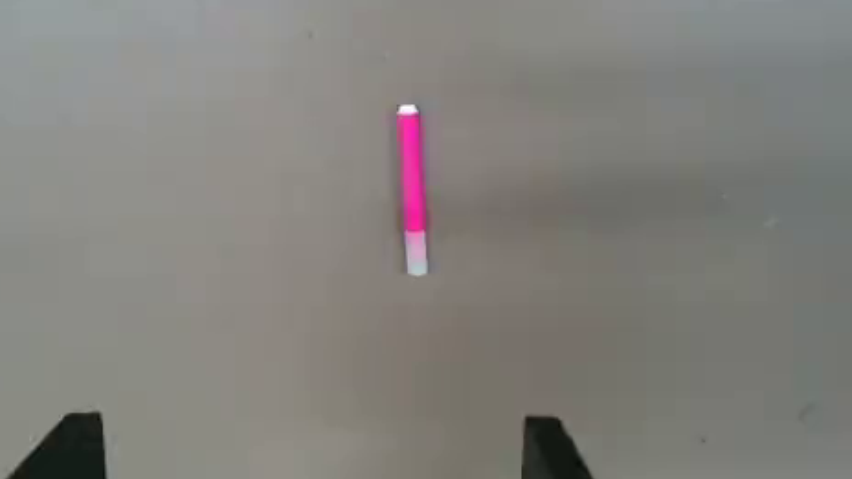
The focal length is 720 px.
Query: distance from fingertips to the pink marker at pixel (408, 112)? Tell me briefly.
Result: Roughly 398 mm.
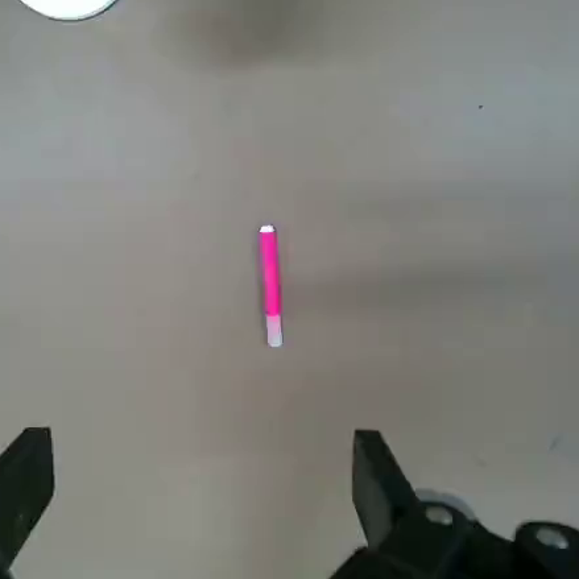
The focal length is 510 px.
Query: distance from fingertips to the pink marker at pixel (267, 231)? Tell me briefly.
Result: Roughly 400 mm.
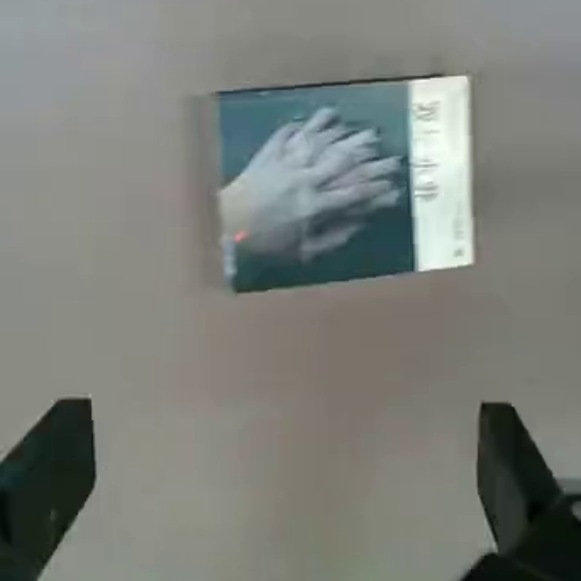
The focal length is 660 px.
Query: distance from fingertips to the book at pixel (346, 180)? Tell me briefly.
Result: Roughly 386 mm.
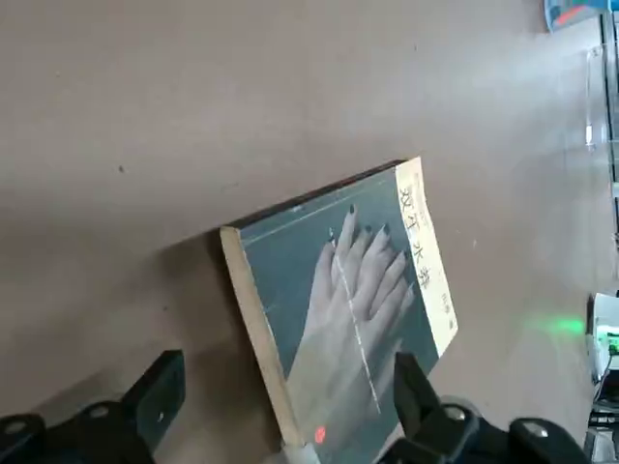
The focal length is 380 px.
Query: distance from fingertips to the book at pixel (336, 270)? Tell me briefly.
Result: Roughly 71 mm.
